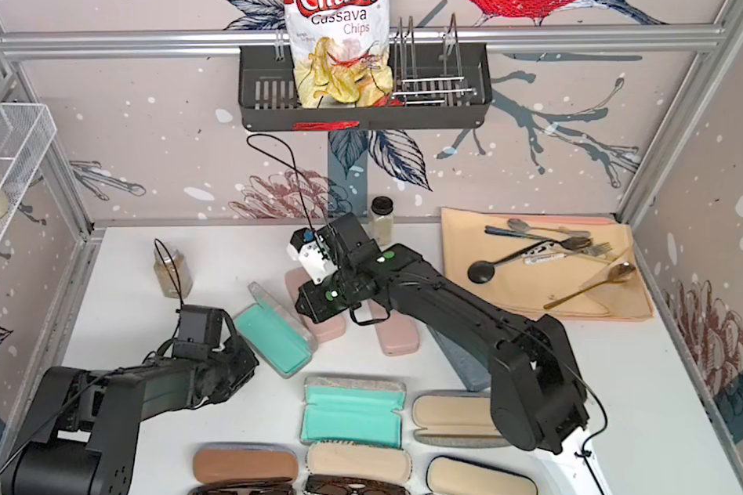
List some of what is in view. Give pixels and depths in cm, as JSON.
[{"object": "brown case with sunglasses", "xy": [233, 475], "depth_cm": 89.4}, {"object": "white patterned cutlery handle", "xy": [545, 252], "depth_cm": 115.9}, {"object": "black case with glasses", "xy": [470, 494], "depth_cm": 84.7}, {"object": "gold spoon", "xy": [623, 270], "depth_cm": 111.2}, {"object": "silver spoon", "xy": [514, 224], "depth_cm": 120.9}, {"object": "black ladle spoon", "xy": [480, 271], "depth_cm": 114.0}]
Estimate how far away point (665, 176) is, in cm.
115.1
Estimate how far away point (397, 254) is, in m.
0.758
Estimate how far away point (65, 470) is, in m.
0.479
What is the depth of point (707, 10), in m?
0.945
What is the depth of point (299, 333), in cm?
96.4
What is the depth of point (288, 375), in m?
0.989
